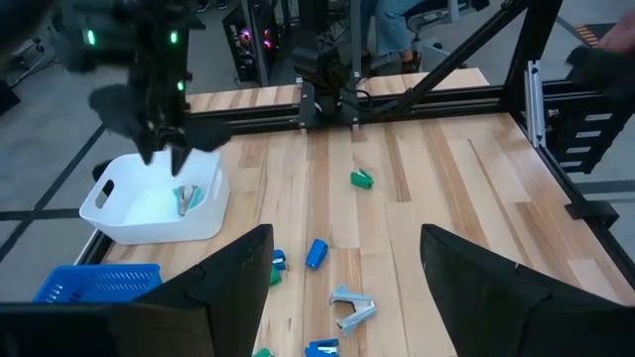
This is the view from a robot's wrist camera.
Query: Let me know the depth of the surface at x=84, y=251. Roughly is fine. Don't use digits.
Result: forty-nine centimetres
Query: Is the surface at x=253, y=165 farther from the camera than the surface at x=247, y=284, or is it the other way around?
Result: the surface at x=253, y=165
Query: what depth is the surface at x=64, y=24 at
Roughly is fine. Don't use digits.
Result: thirty-one centimetres
